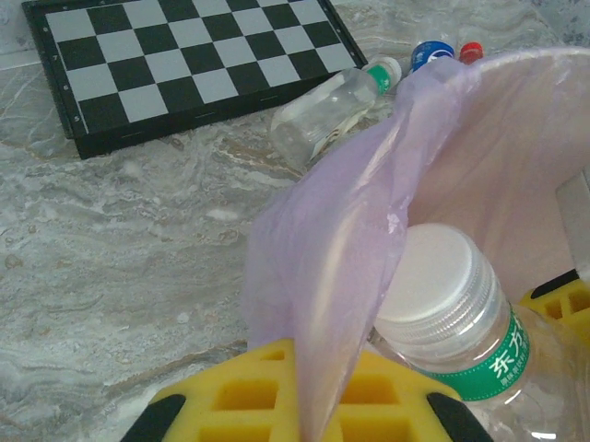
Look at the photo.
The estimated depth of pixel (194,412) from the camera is 5.8 cm.
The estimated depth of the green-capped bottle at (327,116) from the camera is 41.2 cm.
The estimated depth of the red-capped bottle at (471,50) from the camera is 51.5 cm.
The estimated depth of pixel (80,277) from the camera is 34.6 cm.
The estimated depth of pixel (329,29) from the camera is 47.0 cm.
